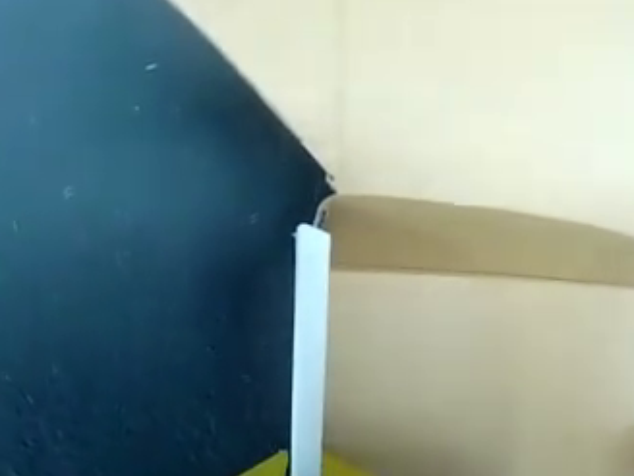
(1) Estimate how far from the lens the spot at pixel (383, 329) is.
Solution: It's about 11.4 centimetres away.
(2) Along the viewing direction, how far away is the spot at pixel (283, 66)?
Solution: Its depth is about 13.4 centimetres.
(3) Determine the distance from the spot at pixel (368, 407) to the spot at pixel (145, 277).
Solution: Around 7.5 centimetres, point to point.
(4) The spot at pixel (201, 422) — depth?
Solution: It's roughly 10.3 centimetres from the lens.
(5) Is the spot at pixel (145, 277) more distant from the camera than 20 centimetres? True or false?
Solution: false
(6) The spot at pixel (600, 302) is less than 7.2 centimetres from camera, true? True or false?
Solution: false
